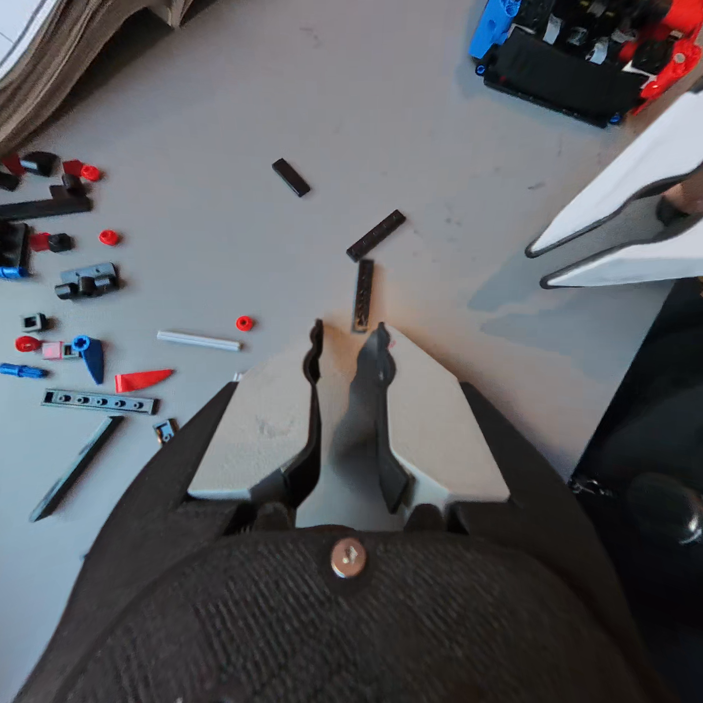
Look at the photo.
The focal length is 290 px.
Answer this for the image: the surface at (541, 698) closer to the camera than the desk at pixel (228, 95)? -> yes
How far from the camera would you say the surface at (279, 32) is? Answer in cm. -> 19
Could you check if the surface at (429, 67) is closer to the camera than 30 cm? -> yes
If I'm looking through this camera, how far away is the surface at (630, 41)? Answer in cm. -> 18
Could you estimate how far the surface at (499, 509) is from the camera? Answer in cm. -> 6
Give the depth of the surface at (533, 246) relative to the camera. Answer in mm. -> 128
